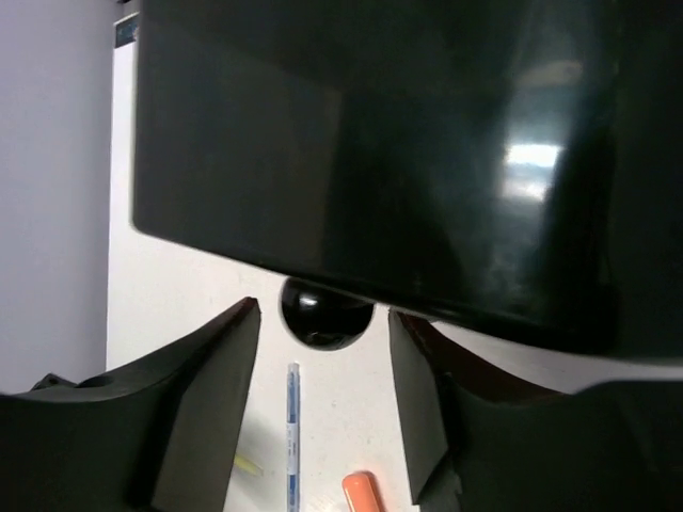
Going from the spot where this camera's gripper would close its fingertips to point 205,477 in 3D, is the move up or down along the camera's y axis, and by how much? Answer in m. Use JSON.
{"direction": "down", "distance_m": 0.029}

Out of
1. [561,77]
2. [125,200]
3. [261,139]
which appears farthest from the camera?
[125,200]

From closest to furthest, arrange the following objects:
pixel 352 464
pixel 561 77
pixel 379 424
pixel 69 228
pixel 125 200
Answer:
pixel 561 77 < pixel 379 424 < pixel 352 464 < pixel 125 200 < pixel 69 228

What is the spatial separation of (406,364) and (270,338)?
12.16 inches

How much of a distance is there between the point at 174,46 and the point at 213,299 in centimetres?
36.5

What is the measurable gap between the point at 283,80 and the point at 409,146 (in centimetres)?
4.0

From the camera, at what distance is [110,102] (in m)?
0.69

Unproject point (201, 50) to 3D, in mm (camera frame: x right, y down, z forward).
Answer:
(-41, -62, 121)

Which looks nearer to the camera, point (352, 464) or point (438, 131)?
point (438, 131)

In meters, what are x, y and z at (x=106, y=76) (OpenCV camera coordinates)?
(-0.384, -0.304, 0.674)

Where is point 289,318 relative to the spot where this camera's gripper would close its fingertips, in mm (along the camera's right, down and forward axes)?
(-9, 0, -23)

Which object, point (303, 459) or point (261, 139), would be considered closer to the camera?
point (261, 139)

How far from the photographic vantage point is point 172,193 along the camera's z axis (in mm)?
135

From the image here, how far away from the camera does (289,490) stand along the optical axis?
39.0cm

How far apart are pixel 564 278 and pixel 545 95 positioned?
27mm

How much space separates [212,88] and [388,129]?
6.4cm

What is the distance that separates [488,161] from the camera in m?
0.07

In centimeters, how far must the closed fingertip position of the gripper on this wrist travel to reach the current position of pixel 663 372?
17.2

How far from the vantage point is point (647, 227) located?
0.190 ft

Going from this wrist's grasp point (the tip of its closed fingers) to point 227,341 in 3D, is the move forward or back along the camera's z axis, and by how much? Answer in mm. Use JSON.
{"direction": "back", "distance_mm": 46}

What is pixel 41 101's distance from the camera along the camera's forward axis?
24.43 inches

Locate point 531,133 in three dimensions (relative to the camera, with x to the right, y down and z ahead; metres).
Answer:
(0.028, -0.019, 0.062)

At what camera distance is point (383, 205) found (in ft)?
0.26

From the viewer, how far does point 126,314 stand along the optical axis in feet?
2.11

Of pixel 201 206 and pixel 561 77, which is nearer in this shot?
pixel 561 77

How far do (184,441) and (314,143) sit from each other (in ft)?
0.21

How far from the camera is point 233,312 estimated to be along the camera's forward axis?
5.09 inches
